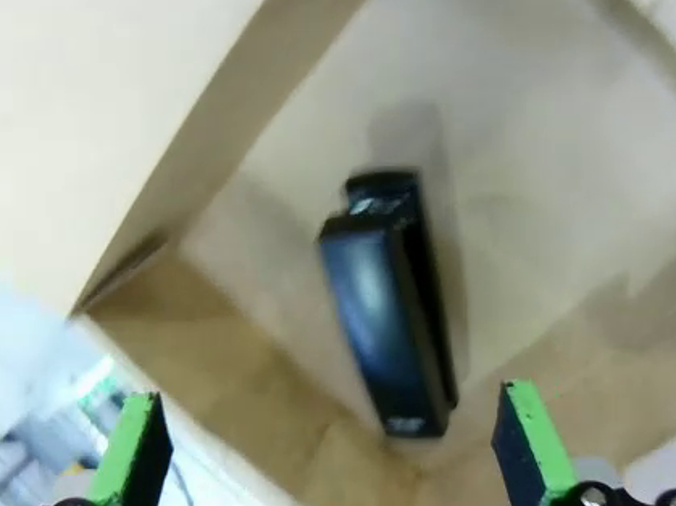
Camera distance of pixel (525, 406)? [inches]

approximately 4.8in

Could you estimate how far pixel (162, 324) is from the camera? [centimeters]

approximately 25.7cm

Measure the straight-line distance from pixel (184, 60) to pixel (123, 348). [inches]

approximately 5.0in

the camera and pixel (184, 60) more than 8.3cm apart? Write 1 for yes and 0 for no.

1

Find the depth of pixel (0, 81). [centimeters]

approximately 18.4cm

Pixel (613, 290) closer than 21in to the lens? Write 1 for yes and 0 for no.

1

